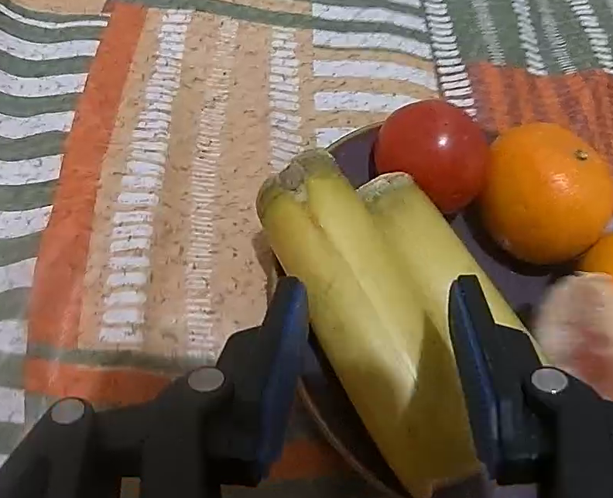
Q: In three-dimensional space, how far apart are the surface at 11,169 and the surface at 480,261 in centimeters? Number only.
A: 21.1
Q: Is the surface at 287,238 farther from the camera than the surface at 480,261? Return a boolean.
A: False
Q: does the surface at 166,324 sit further than 8 cm away from the lens
Return a boolean.
A: True
Q: 7 cm — is the surface at 443,260 closer than that to the camera? Return a boolean.
A: False
Q: The surface at 11,169 is how far from the camera in centimeters? Number only.
A: 17.5
Q: For my depth test, please say which of the surface at 588,115 and the surface at 594,437 is the farther object.
A: surface at 588,115
Q: Judging from the image, how far is the surface at 588,115 from the surface at 594,437 in centimeters? Number only.
A: 26.7
Q: Q: distance between the surface at 287,238 and the surface at 443,260 in centimeters? Number only.
A: 5.4
